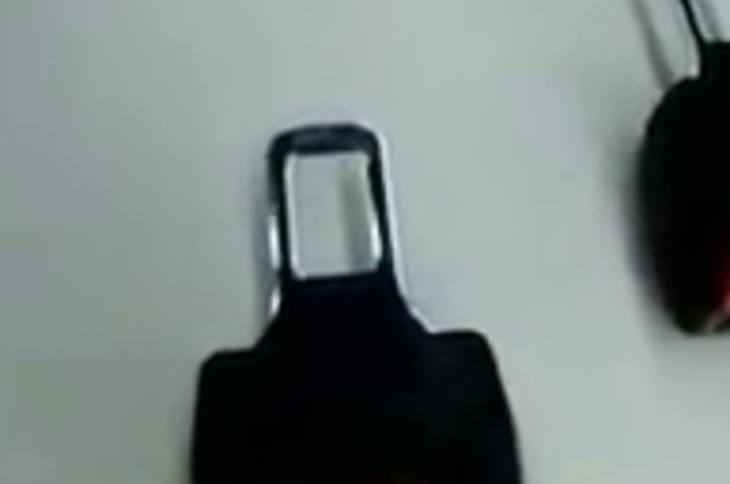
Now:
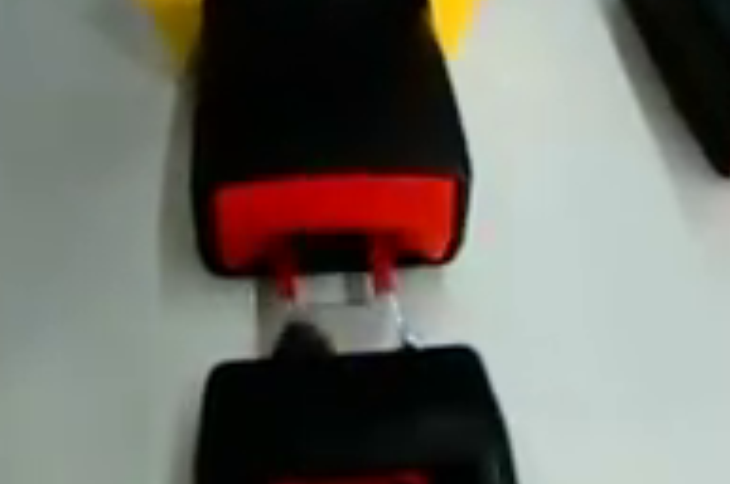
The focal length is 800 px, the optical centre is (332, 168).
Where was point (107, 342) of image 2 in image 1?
out of view
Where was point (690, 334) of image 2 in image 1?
out of view
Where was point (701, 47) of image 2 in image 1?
out of view
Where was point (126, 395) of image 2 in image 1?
out of view
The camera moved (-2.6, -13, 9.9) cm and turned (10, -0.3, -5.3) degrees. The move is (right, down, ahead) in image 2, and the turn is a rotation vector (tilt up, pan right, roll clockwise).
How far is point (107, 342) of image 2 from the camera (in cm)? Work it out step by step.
Match in image 1: out of view, so can't triangulate
Estimated depth ≈ 14.6 cm
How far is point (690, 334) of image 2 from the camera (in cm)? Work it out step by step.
Match in image 1: out of view, so can't triangulate
Estimated depth ≈ 14.7 cm
